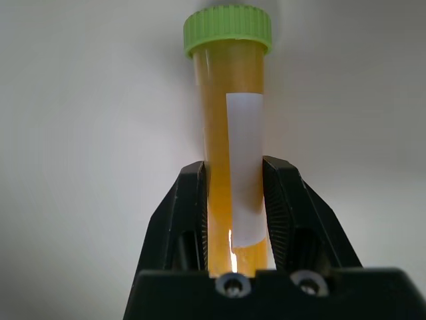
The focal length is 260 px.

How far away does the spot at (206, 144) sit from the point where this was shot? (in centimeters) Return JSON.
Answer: {"value_cm": 9.8}
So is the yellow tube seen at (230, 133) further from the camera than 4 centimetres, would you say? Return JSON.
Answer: {"value": true}
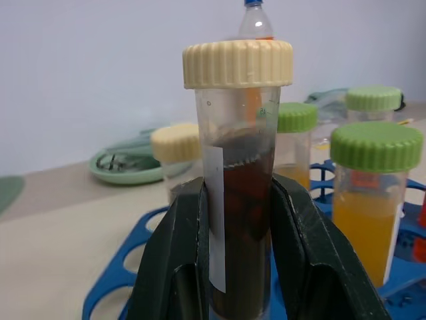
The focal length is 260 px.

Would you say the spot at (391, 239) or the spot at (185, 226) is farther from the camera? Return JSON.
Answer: {"value": "spot at (391, 239)"}
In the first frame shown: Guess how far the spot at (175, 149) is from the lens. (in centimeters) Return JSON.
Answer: {"value_cm": 12.0}
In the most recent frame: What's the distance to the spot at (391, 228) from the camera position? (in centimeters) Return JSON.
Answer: {"value_cm": 12.1}
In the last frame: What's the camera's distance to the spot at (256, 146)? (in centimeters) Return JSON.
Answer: {"value_cm": 7.9}
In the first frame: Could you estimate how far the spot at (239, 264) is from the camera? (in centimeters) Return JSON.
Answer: {"value_cm": 10.1}
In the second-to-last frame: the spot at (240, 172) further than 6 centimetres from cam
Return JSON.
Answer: {"value": true}
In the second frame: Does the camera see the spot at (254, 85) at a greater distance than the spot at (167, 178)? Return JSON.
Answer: {"value": false}
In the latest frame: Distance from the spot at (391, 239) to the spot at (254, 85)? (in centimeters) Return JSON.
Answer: {"value_cm": 10.6}
